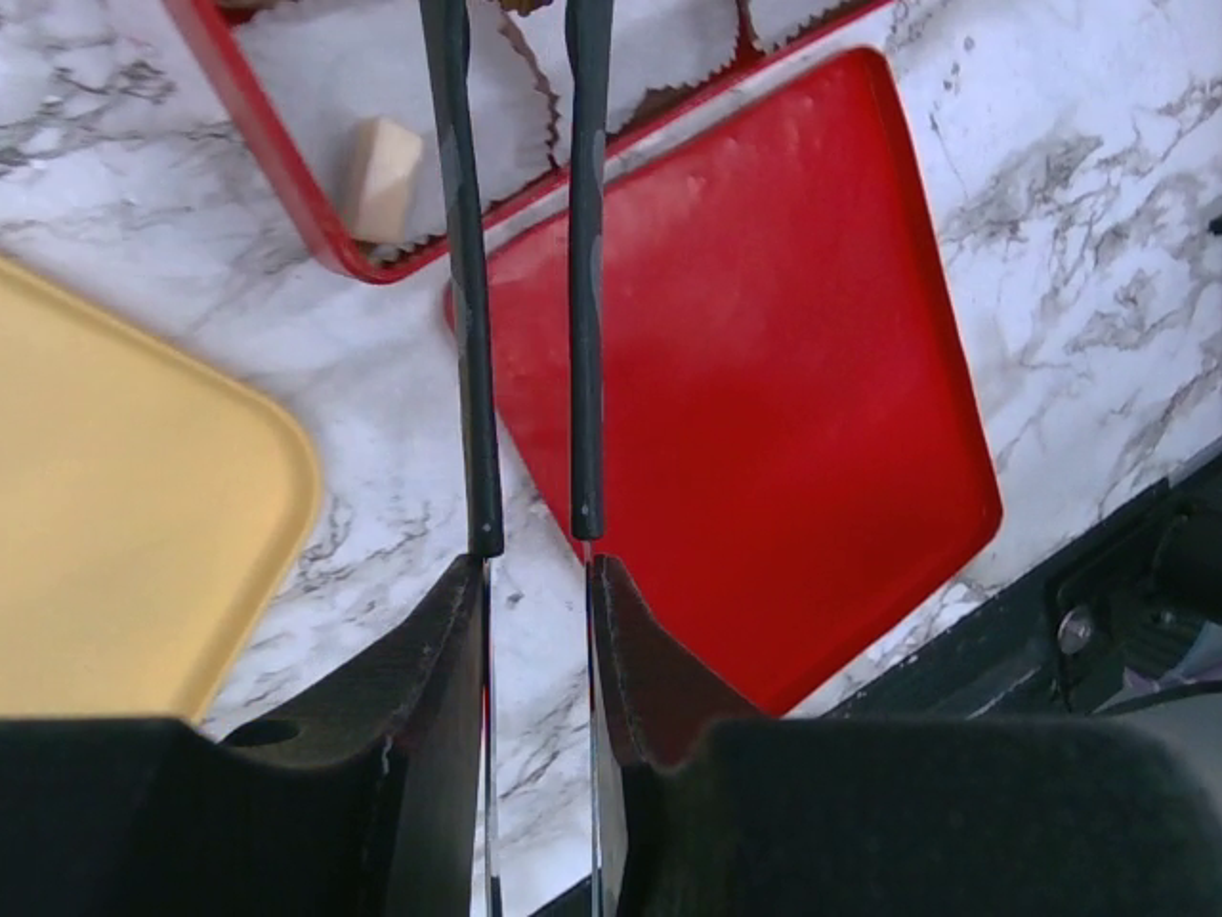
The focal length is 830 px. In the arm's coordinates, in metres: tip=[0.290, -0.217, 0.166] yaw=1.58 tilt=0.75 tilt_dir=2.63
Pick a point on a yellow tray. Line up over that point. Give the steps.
Yellow tray: at (41, 495)
Going straight down, the gripper lands at: (367, 429)
Offset right in the picture ≈ -0.097 m
Offset up in the picture ≈ -0.011 m
Picture right, in the arm's axes = (cos(yaw), sin(yaw)) = (cos(1.58), sin(1.58)) = (-0.009, 1.000)
Picture up, in the arm's axes = (-sin(yaw), cos(yaw)) = (-1.000, -0.009)
Move = offset right * picture right + offset up * picture up = -0.097 * (-0.009, 1.000) + (-0.011) * (-1.000, -0.009) = (0.012, -0.097) m
Target = tip + move = (0.290, -0.217) + (0.012, -0.097) = (0.302, -0.314) m
Length of the move = sqrt(0.012^2 + (-0.097)^2) = 0.098 m
Lined up to begin with (within 0.02 m)? 0.098 >= 0.02, so no
